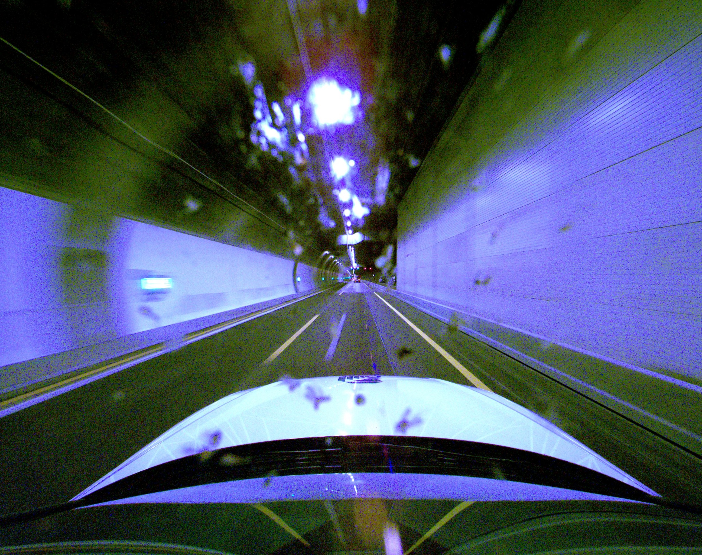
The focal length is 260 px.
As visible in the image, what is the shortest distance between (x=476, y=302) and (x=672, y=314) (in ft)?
17.1

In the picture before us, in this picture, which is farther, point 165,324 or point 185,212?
point 185,212

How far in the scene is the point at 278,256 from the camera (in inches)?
781

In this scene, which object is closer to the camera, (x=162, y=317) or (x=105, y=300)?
(x=105, y=300)

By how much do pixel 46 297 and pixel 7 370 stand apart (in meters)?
1.54

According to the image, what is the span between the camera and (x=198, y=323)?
859 cm

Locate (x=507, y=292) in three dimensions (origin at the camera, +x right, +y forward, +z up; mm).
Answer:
(3740, 6473, -408)

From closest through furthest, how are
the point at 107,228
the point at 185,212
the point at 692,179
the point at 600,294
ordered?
the point at 692,179 → the point at 600,294 → the point at 107,228 → the point at 185,212

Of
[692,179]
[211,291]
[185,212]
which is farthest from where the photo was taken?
[211,291]

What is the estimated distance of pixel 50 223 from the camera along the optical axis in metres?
5.20

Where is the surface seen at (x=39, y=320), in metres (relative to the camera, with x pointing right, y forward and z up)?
(-6.06, 5.02, -0.83)

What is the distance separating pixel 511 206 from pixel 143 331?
10121 mm

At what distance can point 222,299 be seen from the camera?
11695 mm

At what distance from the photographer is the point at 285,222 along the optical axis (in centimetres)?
1713

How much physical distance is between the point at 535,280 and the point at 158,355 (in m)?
7.89

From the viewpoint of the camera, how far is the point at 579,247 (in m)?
4.37

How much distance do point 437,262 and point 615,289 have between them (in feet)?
27.5

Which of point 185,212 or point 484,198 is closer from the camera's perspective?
point 484,198

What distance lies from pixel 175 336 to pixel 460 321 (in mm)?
7683

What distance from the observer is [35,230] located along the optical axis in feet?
16.4

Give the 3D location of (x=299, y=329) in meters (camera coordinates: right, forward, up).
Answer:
(-1.69, 7.85, -1.58)

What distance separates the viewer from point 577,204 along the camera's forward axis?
442 cm

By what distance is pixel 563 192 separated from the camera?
15.5ft
